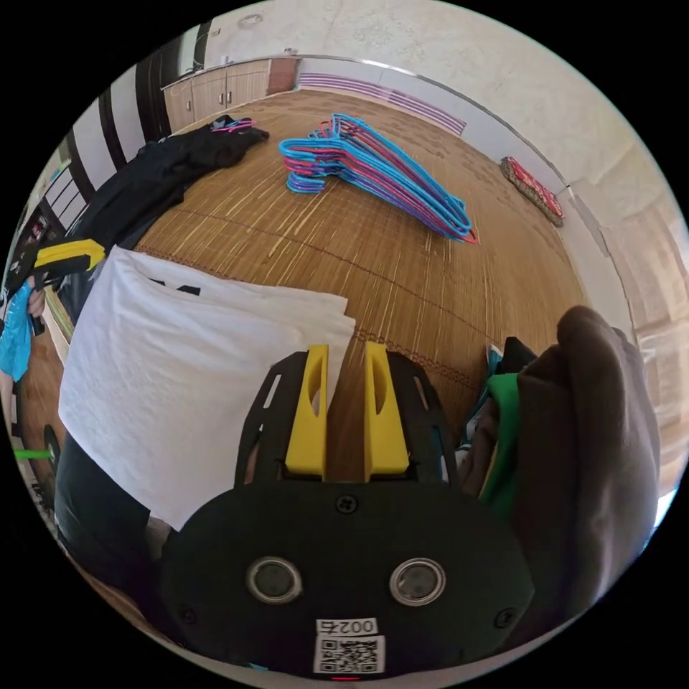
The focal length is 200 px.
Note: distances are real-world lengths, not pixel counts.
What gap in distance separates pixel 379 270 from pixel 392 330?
89 millimetres

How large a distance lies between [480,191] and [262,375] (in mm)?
867

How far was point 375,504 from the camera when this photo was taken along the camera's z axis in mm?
44

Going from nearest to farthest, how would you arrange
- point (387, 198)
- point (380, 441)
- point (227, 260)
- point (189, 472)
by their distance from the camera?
point (380, 441) → point (189, 472) → point (227, 260) → point (387, 198)

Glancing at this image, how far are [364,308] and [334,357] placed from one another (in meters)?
0.07

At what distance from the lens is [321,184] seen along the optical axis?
10.33 inches

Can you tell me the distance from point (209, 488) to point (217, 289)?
0.670 feet

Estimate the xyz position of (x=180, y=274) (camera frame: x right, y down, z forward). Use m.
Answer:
(-0.199, -0.089, 0.182)

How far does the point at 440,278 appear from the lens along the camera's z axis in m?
0.29

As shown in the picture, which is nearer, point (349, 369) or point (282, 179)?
point (349, 369)

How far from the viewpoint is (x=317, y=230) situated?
0.26m

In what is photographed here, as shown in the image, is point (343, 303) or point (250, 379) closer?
point (250, 379)

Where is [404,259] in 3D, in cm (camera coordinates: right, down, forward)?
(8.8, -13.7, 28.4)

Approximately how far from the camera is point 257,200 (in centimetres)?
25.2

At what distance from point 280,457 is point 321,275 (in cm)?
22.0

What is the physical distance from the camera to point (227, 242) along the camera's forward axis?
22.1 centimetres

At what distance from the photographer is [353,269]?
0.25 metres

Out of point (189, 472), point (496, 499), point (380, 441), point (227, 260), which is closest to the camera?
point (380, 441)

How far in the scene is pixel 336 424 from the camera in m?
0.20

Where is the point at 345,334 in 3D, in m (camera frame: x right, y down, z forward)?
(-0.001, -0.016, 0.220)

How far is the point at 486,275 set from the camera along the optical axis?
33.2 cm

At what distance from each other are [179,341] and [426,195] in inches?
14.48

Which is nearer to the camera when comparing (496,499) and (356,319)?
(496,499)
